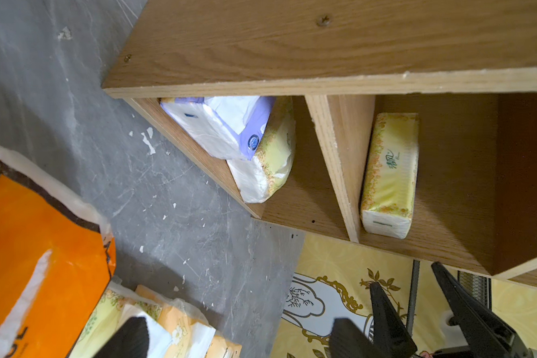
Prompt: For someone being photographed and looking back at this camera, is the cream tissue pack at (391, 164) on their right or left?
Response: left

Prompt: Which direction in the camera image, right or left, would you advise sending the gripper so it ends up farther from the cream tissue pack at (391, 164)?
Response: left

